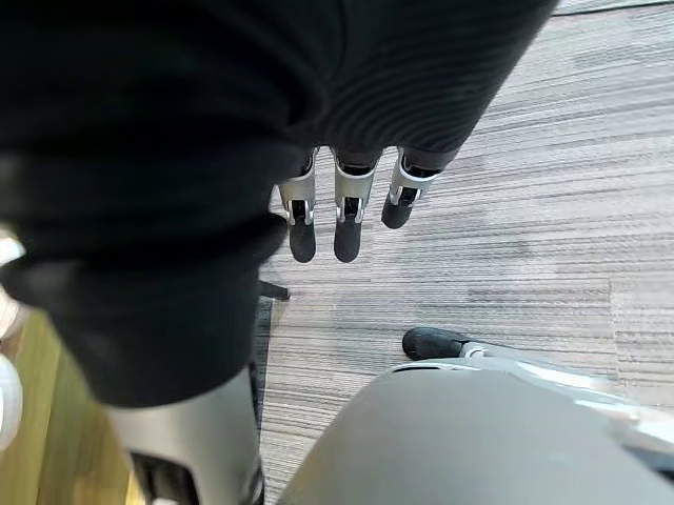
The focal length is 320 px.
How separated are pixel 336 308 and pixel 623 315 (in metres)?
0.448

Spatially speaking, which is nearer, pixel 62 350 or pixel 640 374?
pixel 62 350

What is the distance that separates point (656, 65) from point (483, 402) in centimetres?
72.6

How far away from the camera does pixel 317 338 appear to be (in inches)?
25.01

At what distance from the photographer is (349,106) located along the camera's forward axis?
0.064 meters

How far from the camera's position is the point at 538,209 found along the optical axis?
0.525m

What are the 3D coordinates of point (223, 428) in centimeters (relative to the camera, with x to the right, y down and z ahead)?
(-2.1, 3.3, 6.4)

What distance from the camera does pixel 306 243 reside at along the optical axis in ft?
0.540

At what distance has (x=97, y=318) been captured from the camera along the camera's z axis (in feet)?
0.154

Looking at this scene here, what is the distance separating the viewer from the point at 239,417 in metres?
0.068

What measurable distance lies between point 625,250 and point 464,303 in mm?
238

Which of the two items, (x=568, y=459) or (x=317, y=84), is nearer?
(x=317, y=84)

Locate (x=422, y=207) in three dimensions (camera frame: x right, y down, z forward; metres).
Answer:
(0.180, -0.110, 0.602)

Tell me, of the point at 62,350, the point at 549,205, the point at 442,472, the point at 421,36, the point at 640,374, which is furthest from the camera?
the point at 549,205

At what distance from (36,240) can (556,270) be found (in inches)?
23.83

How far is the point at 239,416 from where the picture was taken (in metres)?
0.068

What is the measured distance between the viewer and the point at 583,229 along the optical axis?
0.494 m

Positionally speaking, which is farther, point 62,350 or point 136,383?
point 62,350

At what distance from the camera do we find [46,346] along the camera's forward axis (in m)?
0.278

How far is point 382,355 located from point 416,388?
1.614ft

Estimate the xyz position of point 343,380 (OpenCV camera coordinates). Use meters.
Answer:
(0.030, 0.217, 0.598)

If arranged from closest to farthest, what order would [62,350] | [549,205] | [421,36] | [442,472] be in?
[421,36], [442,472], [62,350], [549,205]

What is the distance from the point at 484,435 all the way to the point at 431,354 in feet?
1.559
